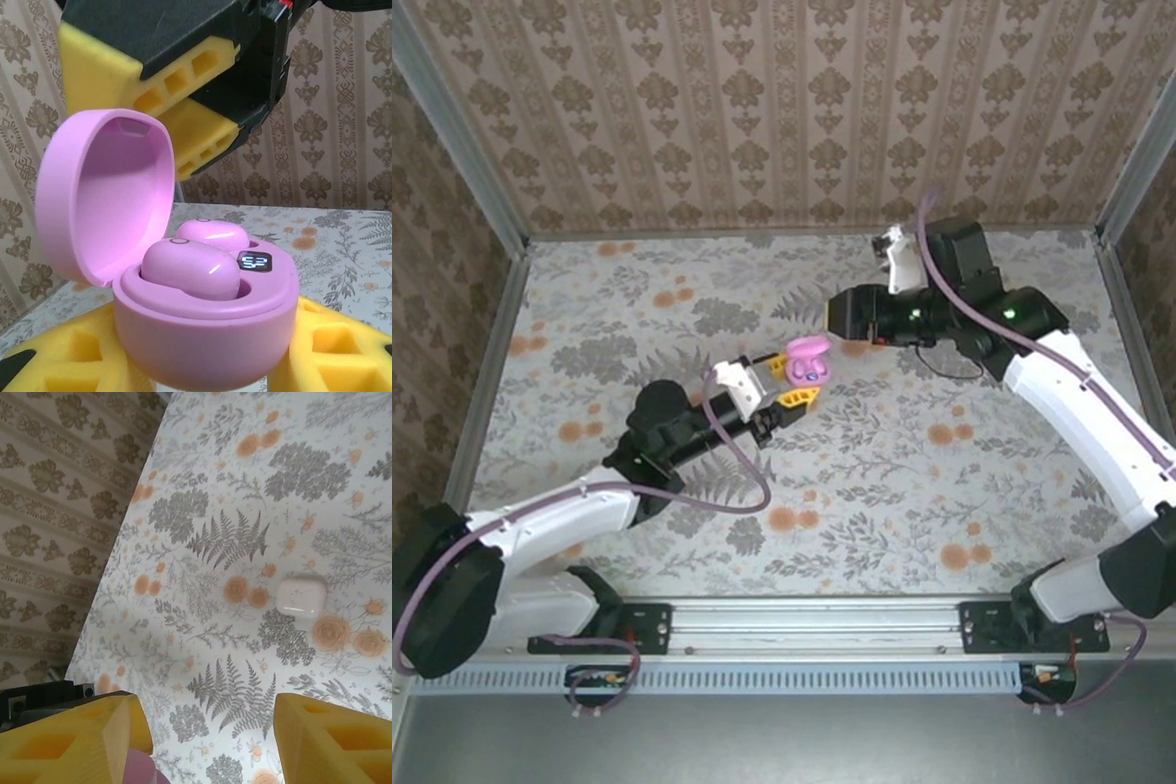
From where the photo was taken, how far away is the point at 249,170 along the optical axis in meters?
0.778

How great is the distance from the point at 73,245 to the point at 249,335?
36mm

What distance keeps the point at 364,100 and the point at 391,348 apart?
630mm

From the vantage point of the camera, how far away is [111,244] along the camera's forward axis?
0.086m

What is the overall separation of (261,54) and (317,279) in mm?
409

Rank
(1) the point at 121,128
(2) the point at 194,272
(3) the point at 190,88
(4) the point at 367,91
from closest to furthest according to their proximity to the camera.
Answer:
(2) the point at 194,272 < (1) the point at 121,128 < (3) the point at 190,88 < (4) the point at 367,91

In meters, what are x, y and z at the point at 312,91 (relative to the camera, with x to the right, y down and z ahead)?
(0.231, -0.208, 0.625)

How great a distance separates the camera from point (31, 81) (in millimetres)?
589

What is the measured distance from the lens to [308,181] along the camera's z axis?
28.07 inches

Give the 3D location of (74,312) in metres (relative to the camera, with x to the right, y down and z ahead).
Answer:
(-0.200, 0.192, 0.524)

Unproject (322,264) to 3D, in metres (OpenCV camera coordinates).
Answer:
(0.199, 0.108, 0.493)

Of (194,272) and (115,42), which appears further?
(115,42)

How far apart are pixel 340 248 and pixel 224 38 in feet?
1.638

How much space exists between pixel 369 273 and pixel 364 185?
0.261 meters

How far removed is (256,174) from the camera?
0.773m

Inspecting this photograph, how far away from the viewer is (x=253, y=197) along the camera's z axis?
80.6 centimetres

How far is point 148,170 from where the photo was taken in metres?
0.101

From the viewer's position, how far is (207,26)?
0.301ft

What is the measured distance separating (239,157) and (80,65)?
694mm

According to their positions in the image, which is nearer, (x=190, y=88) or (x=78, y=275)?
(x=78, y=275)

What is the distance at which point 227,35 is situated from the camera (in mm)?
100

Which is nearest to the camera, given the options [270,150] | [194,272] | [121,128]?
[194,272]

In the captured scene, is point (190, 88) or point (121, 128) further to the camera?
point (190, 88)
